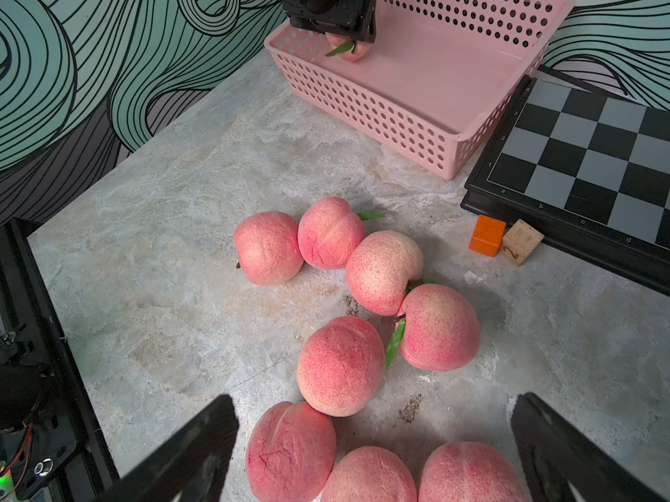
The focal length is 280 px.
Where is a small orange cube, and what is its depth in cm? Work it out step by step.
Position in the image: (489, 231)
Opposite edges: (482, 253), (493, 219)
Apparent size = sqrt((493 - 482)^2 + (253 - 219)^2) = 36 px
Physical size: about 3.7 cm
Distance from the camera = focal length * physical size / apparent size = 280 * 3.7 / 36 = 28.8 cm
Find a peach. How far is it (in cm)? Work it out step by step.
Position in the image: (291, 454)
Opposite edges: (246, 451), (336, 451)
Apparent size = 336 - 246 = 90 px
Physical size: about 7.0 cm
Distance from the camera = focal length * physical size / apparent size = 280 * 7.0 / 90 = 21.8 cm
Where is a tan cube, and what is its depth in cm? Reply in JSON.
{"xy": [522, 237], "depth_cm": 29.2}
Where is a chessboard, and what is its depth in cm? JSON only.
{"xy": [637, 183], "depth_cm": 28.6}
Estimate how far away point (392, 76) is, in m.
0.435
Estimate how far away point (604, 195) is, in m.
0.286
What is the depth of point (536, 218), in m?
0.293
